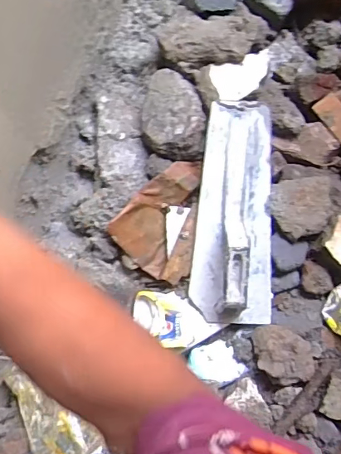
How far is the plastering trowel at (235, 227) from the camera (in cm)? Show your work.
Edges: (230, 103), (229, 323)
Real size: about 28.6 cm
Size in pixels = sqrt((230 - 229)^2 + (323 - 103)^2) = 220 px
Focal length: about 470 px
Distance = focal length * real size / size in pixels = 470 * 28.6 / 220 = 61.1 cm
